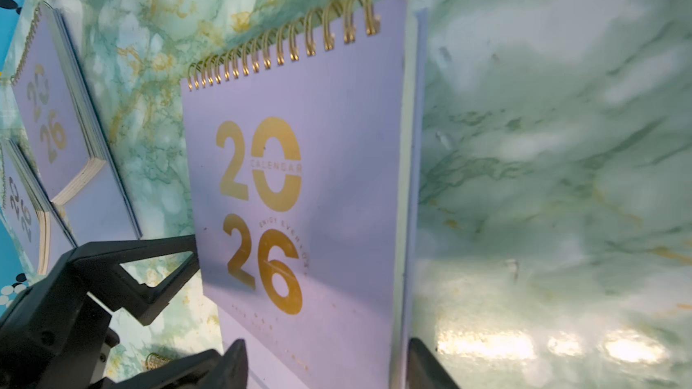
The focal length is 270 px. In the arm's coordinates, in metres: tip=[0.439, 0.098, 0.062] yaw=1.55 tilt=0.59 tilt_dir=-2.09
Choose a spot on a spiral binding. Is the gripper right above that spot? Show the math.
Spiral binding: pixel (34, 22)
Spot straight below the gripper: (350, 316)
Error right in the picture ~ -0.314 m
Error up in the picture ~ 0.162 m
Picture right, in the arm's axes = (cos(yaw), sin(yaw)) = (cos(1.55), sin(1.55)) = (0.021, 1.000)
Picture up, in the arm's axes = (-sin(yaw), cos(yaw)) = (-1.000, 0.021)
Move = error right * picture right + error up * picture up = -0.314 * (0.021, 1.000) + 0.162 * (-1.000, 0.021) = (-0.169, -0.311) m
Target = tip + move = (0.439, 0.098) + (-0.169, -0.311) = (0.270, -0.213) m
Length of the move = sqrt((-0.169)**2 + (-0.311)**2) = 0.354 m
Lined up (within 0.02 m)? 0.354 >= 0.02, so no
